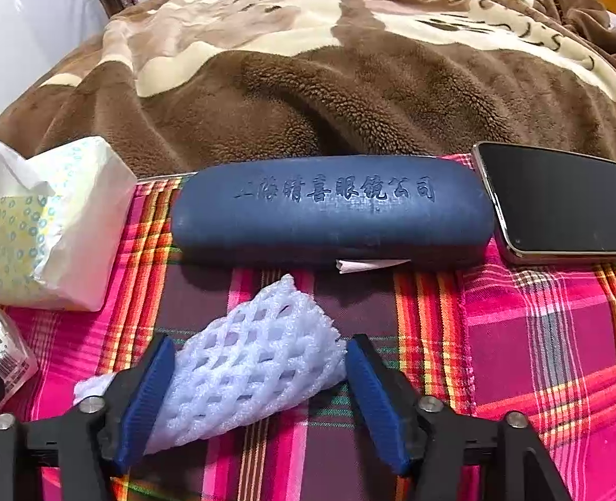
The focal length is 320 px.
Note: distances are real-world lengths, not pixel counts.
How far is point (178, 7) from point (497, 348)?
1020 millimetres

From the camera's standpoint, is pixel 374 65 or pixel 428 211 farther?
pixel 374 65

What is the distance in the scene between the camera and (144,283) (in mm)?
152

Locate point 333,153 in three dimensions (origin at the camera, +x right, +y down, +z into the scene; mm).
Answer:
(25, -87, 281)

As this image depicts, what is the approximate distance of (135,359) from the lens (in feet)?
0.428

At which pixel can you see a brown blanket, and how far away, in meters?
(343, 71), 0.267 meters

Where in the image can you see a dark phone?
[568,200]

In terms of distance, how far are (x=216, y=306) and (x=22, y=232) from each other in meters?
0.110

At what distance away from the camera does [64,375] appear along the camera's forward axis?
0.126m

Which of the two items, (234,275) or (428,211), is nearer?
(428,211)

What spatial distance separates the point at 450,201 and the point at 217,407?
0.390ft

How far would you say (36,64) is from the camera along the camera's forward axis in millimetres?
935

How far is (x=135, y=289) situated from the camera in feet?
0.496

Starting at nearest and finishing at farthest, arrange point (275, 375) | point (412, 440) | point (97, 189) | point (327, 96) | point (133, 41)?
point (412, 440) < point (275, 375) < point (97, 189) < point (327, 96) < point (133, 41)

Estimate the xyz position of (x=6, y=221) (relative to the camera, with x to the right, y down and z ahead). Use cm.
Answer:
(-16.0, -1.8, 11.6)

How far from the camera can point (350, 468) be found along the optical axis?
0.325 ft

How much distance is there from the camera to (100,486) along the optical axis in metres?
0.040

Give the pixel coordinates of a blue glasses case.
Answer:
[328,215]

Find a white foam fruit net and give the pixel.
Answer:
[250, 363]

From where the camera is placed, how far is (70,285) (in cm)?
12.8
